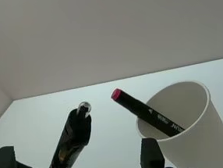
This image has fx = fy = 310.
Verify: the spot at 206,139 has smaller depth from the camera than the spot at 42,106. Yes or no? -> Yes.
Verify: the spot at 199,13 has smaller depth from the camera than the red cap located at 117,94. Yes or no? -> No.
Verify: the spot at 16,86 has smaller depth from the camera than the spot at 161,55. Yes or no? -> No.
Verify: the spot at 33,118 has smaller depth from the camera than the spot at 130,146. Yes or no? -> No.
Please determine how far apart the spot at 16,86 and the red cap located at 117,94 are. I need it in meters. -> 0.669 m.
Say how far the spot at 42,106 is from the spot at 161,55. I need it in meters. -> 0.386 m.
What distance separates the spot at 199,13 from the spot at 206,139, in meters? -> 0.248 m.
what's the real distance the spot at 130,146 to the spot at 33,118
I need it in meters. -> 0.374 m.
